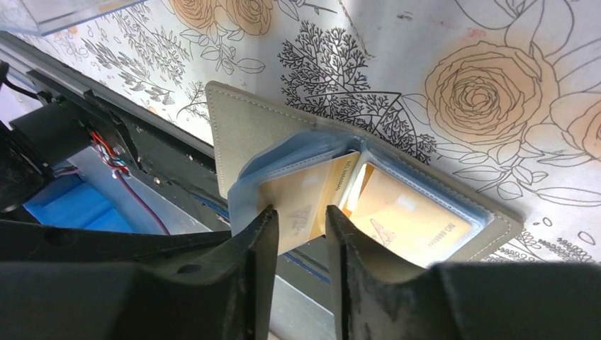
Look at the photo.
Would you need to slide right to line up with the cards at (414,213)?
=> yes
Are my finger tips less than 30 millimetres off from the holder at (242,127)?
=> no
